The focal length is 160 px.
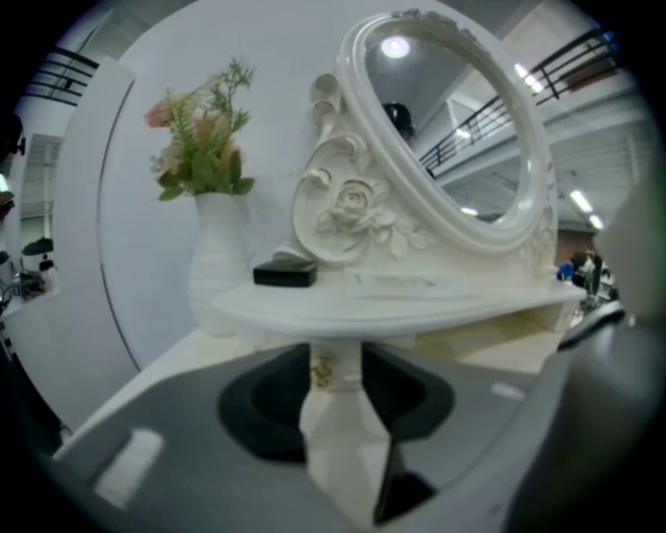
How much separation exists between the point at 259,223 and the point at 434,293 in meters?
0.267

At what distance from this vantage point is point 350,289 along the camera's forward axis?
0.507ft

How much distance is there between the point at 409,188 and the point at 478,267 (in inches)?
7.40

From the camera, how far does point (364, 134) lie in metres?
0.175

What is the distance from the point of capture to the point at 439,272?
0.734 feet

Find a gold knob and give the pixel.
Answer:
(325,370)

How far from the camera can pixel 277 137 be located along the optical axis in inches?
8.18

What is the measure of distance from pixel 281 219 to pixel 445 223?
0.829 feet

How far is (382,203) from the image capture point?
8.06 inches

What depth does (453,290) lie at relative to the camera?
0.485 feet

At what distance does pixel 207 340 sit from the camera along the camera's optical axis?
17.2 centimetres

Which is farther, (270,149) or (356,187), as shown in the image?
(270,149)

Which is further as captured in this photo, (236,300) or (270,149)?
(270,149)

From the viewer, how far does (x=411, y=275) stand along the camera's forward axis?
0.665 ft

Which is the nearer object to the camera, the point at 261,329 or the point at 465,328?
the point at 261,329

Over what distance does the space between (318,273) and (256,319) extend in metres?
0.115

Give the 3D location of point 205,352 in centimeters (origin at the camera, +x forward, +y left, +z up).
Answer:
(15.2, 16.4, -10.9)

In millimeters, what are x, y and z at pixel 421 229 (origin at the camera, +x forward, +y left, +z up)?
(212, -130, 56)
